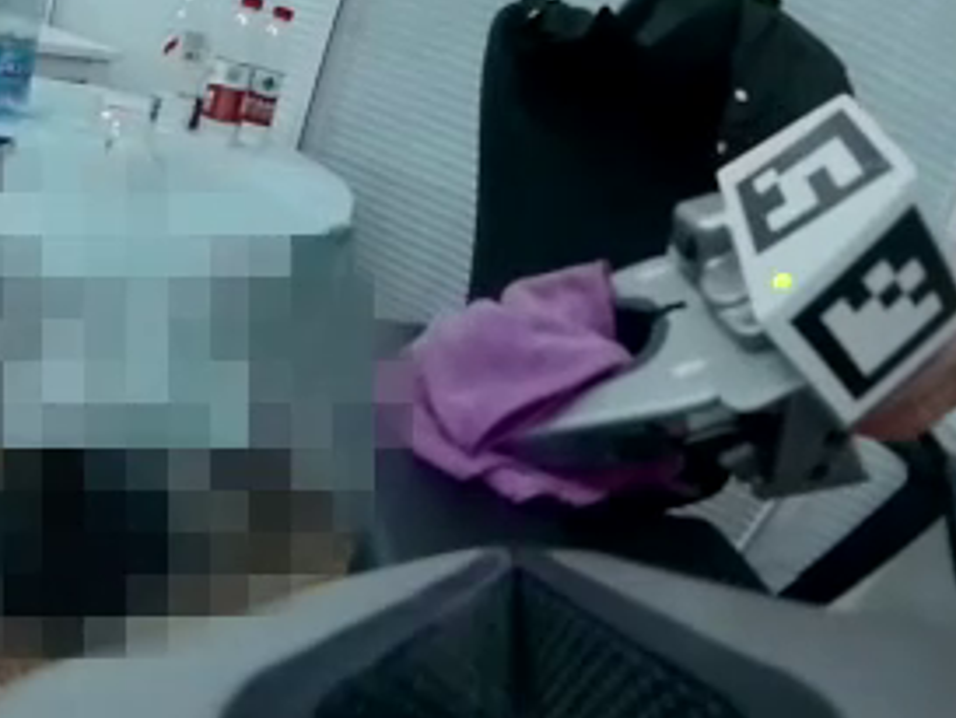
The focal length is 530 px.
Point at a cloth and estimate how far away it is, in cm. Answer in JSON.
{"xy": [506, 366], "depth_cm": 21.1}
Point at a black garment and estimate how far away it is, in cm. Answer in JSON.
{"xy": [614, 117], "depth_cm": 56.2}
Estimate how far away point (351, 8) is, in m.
0.935
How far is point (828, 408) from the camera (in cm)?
15.6
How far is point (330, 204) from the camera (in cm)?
66.5
